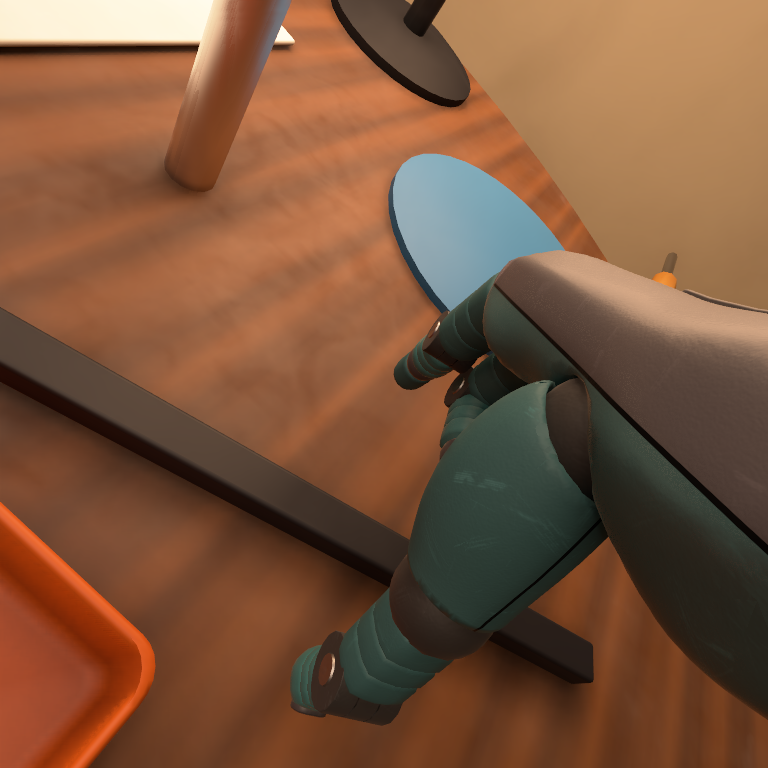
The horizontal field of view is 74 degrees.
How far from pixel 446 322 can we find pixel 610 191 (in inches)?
56.06

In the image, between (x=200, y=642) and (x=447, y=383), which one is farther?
(x=447, y=383)

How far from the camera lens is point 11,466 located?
6.33 inches

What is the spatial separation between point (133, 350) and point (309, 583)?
0.376 ft

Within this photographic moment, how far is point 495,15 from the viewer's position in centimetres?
127.1

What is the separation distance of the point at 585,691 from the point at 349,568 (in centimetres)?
13.9

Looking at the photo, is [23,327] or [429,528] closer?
[429,528]

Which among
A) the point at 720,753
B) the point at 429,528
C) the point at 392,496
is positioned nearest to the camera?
the point at 429,528

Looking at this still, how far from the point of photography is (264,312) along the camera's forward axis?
0.246m

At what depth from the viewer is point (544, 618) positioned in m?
0.235

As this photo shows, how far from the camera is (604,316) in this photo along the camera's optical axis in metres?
0.083

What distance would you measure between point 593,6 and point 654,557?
149.4 centimetres

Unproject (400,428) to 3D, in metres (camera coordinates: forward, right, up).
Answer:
(0.260, 0.008, -0.023)

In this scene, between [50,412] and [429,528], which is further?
[50,412]

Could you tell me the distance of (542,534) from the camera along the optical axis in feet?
0.264

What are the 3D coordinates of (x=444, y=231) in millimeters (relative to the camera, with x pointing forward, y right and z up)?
(358, 43, 108)

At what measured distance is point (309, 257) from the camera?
0.282 meters

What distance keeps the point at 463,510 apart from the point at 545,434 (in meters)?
0.019

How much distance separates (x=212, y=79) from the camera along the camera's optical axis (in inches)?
8.37

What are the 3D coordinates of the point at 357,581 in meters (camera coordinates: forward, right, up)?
(0.208, -0.011, -0.081)

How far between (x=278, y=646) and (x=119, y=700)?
0.069 m

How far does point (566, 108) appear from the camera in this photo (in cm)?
130.5

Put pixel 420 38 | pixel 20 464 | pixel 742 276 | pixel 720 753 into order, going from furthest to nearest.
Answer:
pixel 742 276 > pixel 420 38 > pixel 720 753 > pixel 20 464
